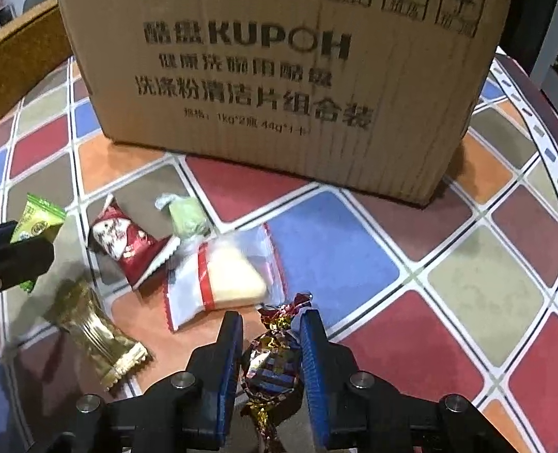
<question>Is the point at (x=381, y=127) in front of the point at (x=513, y=136), as seen from the camera?</question>
<answer>Yep</answer>
<question>Where along the depth axis is the point at (x=413, y=61), counting from the camera? (in centimeters) Number only.</question>
<answer>11.1</answer>
<question>For this image, determine the depth of the point at (x=82, y=235). (in centimeters) Number only.</question>
<answer>17.1</answer>
<question>What is the Euclidean distance between the point at (x=302, y=151) and the point at (x=417, y=73)? (in centimeters) Number only.</question>
<answer>7.8</answer>
<question>Does the point at (x=417, y=73) fall at a range of less than 5.7 centimetres from the camera?</question>
<answer>Nope</answer>
<question>depth of the point at (x=259, y=238)
(in centimeters) Number only.</question>
<answer>16.4</answer>
